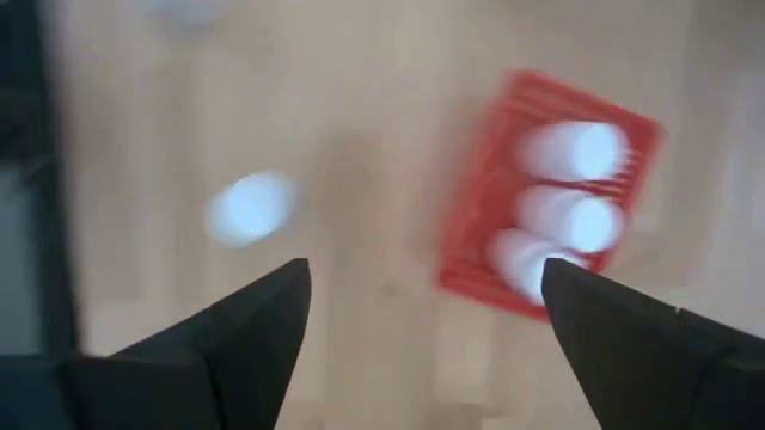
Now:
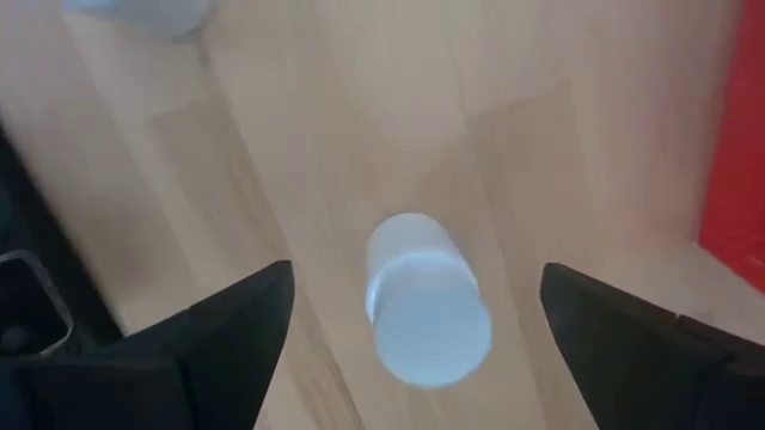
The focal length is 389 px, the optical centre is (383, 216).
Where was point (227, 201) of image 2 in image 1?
[175, 122]
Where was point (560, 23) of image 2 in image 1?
[391, 100]
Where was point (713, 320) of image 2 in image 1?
[438, 305]
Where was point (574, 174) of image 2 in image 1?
[378, 185]
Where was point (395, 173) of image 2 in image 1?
[278, 144]
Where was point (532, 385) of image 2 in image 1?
[320, 310]
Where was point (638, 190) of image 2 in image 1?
[412, 208]
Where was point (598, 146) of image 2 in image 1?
[395, 173]
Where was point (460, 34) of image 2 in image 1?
[338, 85]
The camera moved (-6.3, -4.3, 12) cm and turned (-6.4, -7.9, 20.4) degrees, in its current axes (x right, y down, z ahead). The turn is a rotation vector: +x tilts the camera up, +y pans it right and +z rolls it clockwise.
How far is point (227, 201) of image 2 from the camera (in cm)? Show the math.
In image 1: (175, 122)
Lens distortion: small
Without the rotation = (175, 122) rotated by (6.4, 7.9, -20.4) degrees = (209, 150)
Disparity in y = 150 - 201 = -51 px
Pixels from centre = 150 - 216 = -66 px
Depth = (focal length * move down - pixels from centre * move ahead) / disparity = (389 * (-4.3) - (-66) * 12) / (-51) = (-1672.7 - (-792)) / (-51) = -880.7 / (-51) = 17.3 cm
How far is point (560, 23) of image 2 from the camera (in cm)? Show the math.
In image 1: (391, 100)
Lens distortion: small
Without the rotation = (391, 100) rotated by (6.4, 7.9, -20.4) degrees = (394, 46)
Disparity in x = 394 - 560 = -166 px
Pixels from centre = 394 - 383 = 11 px
Depth = (focal length * move right - pixels from centre * move ahead) / disparity = (389 * (-6.3) - 11 * 12) / (-166) = (-2450.7 - 132) / (-166) = -2582.7 / (-166) = 15.6 cm
